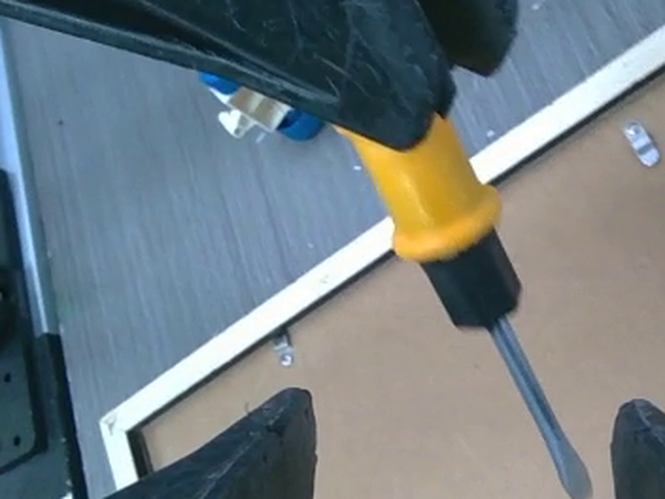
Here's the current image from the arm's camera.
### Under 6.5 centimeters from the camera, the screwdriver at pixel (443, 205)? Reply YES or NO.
NO

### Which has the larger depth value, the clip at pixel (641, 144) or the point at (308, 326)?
the point at (308, 326)

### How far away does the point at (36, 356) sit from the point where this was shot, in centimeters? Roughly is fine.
52 centimeters

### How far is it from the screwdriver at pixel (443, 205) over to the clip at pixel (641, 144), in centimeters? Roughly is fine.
23 centimeters

